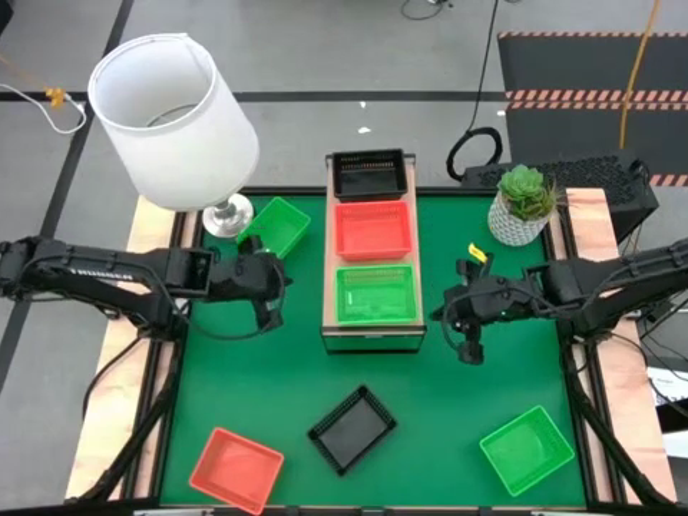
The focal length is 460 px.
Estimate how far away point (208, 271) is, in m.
0.733
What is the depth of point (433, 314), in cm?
83.5
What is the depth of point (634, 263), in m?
0.659
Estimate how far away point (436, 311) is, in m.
0.831
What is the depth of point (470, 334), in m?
0.773
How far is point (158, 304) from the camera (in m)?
0.905
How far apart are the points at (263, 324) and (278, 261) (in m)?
0.121
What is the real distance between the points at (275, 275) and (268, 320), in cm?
8.9
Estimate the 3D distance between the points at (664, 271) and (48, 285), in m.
0.946
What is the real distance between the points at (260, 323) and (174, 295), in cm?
16.8
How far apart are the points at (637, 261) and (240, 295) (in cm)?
63.5
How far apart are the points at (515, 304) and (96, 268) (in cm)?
62.1
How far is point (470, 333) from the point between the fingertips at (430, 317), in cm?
9.5
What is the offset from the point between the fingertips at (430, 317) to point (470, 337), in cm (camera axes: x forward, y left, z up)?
-7.6, -5.7, -2.4
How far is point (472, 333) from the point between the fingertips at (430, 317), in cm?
9.8
